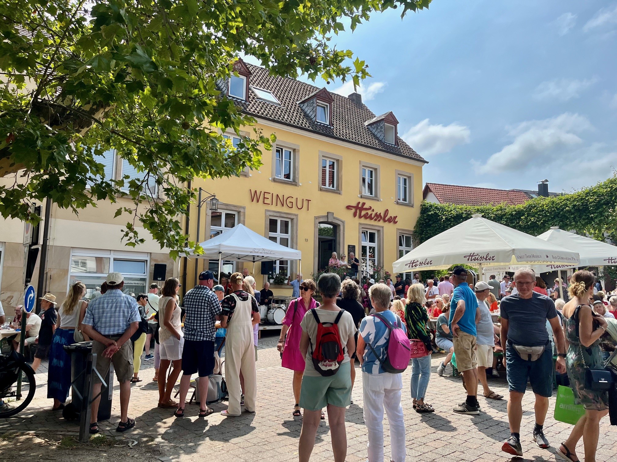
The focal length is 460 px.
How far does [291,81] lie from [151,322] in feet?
57.4

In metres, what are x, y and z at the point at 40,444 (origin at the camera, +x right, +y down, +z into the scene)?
(-2.75, 2.20, 4.73)

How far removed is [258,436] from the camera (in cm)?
498

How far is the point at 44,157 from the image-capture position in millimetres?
3852

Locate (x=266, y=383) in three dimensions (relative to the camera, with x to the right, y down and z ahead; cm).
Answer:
(-70, 257, 775)

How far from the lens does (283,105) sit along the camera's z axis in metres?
20.6

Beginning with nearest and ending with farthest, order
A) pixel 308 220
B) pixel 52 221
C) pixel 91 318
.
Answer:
pixel 91 318
pixel 52 221
pixel 308 220

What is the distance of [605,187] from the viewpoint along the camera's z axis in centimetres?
1919

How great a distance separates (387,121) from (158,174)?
61.9 feet

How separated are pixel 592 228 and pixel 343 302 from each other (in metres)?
18.7

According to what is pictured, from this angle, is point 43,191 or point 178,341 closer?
point 43,191

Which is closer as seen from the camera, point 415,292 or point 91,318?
point 91,318

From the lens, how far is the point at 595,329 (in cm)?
413

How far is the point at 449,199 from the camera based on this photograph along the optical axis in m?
32.4

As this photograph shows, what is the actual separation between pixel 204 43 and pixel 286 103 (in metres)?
16.1

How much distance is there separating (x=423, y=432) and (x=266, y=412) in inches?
80.1

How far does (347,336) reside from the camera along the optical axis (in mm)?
3982

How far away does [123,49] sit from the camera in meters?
3.52

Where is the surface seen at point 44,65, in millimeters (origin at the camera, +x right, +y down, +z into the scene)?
(-3684, -2320, 6422)

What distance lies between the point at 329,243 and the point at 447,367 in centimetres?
1212

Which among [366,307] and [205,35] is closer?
[205,35]

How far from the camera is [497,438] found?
15.8 feet

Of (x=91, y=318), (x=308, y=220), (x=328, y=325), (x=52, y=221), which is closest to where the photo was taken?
(x=328, y=325)
